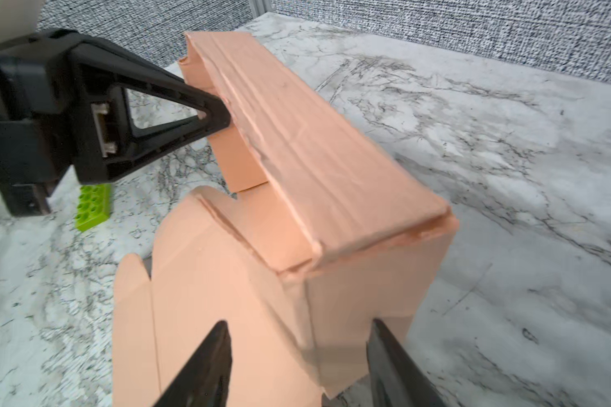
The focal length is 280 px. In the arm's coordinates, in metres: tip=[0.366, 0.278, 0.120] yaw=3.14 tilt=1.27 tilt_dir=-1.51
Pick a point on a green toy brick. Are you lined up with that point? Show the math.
Green toy brick: pixel (93, 204)
Going straight down, the gripper lands at: (331, 398)
Gap right in the image ≈ -0.258 m
Gap up in the image ≈ 0.179 m
Image right, in the arm's axes = (cos(yaw), sin(yaw)) = (cos(3.14), sin(3.14)) = (-1.000, 0.002)
Image up, in the arm's axes = (-sin(yaw), cos(yaw)) = (-0.002, -1.000)
Move = gap right · image right + gap up · image up = -0.258 · (-1.000, 0.002) + 0.179 · (-0.002, -1.000) = (0.258, -0.180) m
New position = tip + move = (0.366, 0.278) + (0.258, -0.180) = (0.624, 0.098) m
Distance to move = √(0.258² + (-0.180)²) = 0.315 m
Lined up (within 0.02 m)? 0.315 ≥ 0.02, so no
